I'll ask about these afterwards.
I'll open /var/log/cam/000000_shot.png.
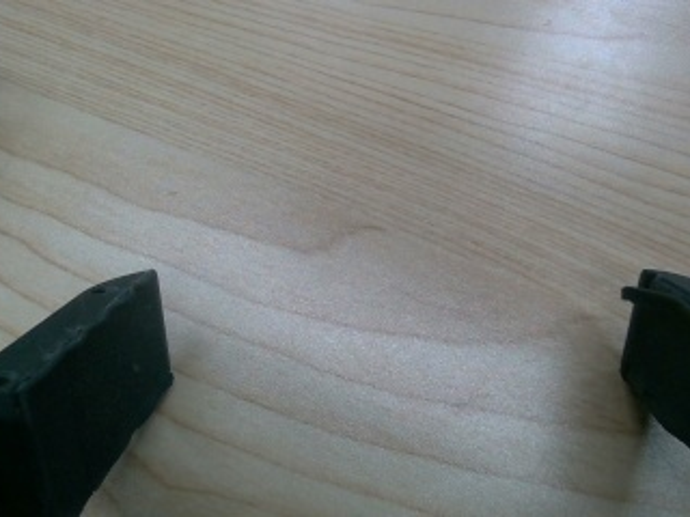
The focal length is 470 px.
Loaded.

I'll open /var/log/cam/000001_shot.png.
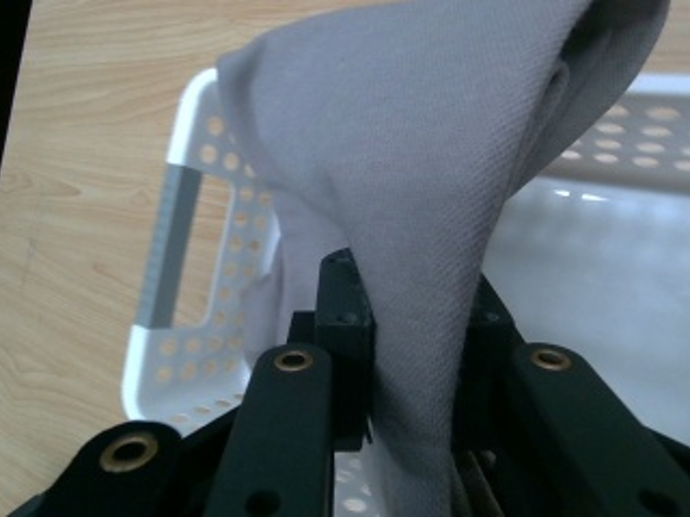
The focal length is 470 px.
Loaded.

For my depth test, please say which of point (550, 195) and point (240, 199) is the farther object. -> point (240, 199)
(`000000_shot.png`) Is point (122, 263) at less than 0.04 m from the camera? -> no
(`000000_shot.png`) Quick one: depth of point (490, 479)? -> 0.09 m
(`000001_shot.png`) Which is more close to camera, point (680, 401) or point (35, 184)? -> point (680, 401)
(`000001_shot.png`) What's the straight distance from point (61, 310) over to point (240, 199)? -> 0.23 m
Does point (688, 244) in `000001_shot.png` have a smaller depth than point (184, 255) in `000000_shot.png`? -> no
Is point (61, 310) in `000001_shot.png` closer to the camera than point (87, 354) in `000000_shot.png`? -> no
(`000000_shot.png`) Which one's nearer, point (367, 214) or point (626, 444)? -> point (626, 444)
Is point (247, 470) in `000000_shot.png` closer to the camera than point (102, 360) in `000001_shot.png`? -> yes
